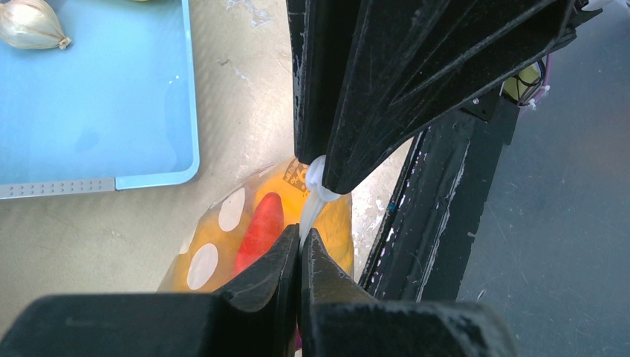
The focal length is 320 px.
1. How far is the garlic at (30, 22) in front of your fingers, counting only the gripper's forward direction?
A) 0.06m
B) 0.12m
C) 0.23m
C
2. Need to know: does aligning with the garlic at (30, 22) require a leftward move of the jaws?
A) No
B) Yes
B
3. How far off is the zipper at (311, 207) from whoever took this picture?
A) 0.12m
B) 0.08m
A
